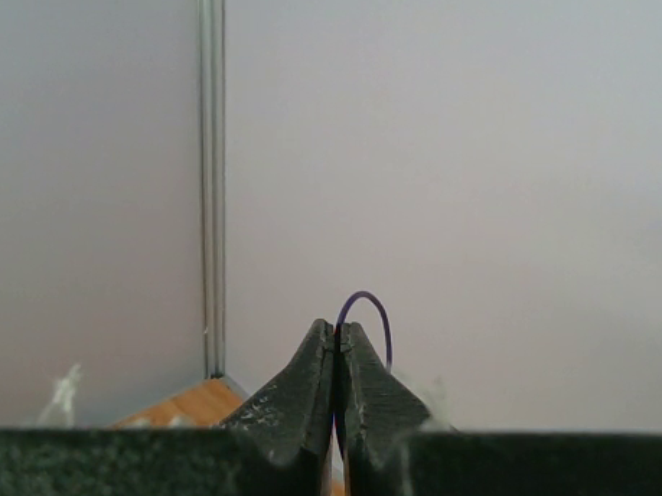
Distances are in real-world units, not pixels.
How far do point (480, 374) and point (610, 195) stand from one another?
26.4cm

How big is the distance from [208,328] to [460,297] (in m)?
0.594

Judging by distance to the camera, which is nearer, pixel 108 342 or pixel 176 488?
pixel 176 488

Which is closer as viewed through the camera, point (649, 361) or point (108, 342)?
point (649, 361)

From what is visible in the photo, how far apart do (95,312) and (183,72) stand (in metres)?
0.403

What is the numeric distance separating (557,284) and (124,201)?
0.640 m

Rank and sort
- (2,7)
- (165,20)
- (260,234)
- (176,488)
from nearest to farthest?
(176,488), (2,7), (165,20), (260,234)

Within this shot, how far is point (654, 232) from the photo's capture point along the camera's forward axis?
0.476 metres

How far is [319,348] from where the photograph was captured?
0.396ft

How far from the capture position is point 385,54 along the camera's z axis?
0.632 m

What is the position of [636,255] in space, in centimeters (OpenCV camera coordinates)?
(27.3, 0.7, 49.2)

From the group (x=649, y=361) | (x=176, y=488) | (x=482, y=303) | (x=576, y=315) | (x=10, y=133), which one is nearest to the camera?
(x=176, y=488)

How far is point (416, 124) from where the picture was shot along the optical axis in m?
0.629

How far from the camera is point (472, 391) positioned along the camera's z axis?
26.48 inches

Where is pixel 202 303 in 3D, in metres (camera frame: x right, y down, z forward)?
(-0.241, 0.105, 1.059)

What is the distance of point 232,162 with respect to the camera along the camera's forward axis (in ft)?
3.012

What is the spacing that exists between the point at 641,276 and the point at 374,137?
332 millimetres

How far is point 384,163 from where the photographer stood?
2.223 feet

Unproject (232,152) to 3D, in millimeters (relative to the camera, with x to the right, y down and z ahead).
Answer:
(-157, -154, 910)

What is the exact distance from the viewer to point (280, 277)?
0.903m

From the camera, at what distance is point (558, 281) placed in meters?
0.552

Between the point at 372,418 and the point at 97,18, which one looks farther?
the point at 97,18

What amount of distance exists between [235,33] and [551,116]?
1.636 feet
